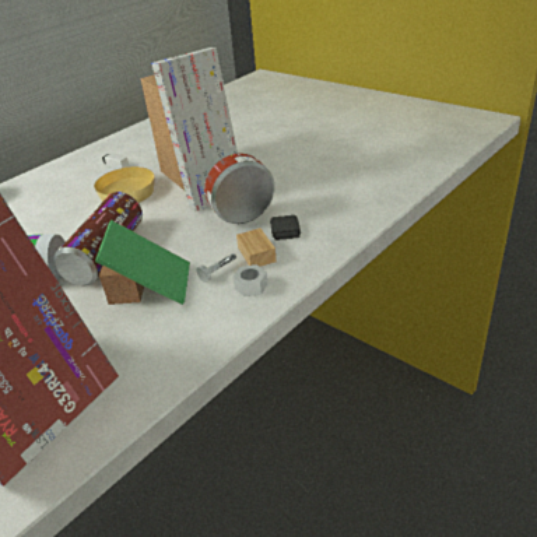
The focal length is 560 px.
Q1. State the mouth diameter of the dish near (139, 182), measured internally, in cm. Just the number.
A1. 8.5

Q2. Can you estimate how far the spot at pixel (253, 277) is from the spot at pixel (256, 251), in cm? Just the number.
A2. 3.4

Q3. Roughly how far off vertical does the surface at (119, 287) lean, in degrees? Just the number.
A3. 0

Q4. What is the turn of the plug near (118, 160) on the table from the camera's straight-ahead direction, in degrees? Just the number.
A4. 55

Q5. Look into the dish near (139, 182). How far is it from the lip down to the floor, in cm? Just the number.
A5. 1.6

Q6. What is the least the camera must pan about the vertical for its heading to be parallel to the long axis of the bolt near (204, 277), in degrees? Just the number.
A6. 51

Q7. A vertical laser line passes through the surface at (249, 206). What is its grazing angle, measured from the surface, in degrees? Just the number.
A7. 0

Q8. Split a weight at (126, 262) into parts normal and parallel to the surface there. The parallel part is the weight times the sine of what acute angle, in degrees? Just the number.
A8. 40

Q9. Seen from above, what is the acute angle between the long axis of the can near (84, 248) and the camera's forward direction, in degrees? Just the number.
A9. 17

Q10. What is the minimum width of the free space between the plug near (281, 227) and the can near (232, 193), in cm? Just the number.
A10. 1.6

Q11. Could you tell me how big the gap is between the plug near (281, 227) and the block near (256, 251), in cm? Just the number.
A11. 1.3

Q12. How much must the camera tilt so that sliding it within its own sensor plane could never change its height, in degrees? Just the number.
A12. 54

